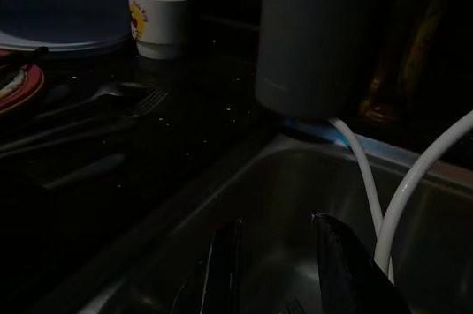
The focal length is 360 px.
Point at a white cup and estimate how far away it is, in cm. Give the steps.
Position in the image: (159, 12)
Edge pixels: (131, 24), (188, 24)
Apparent size = 188 - 131 = 57 px
True size: about 8.0 cm
Depth = focal length * true size / apparent size = 360 * 8.0 / 57 = 50.5 cm
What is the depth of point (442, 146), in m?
0.26
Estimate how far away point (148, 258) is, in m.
0.26
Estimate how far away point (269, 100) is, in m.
0.41
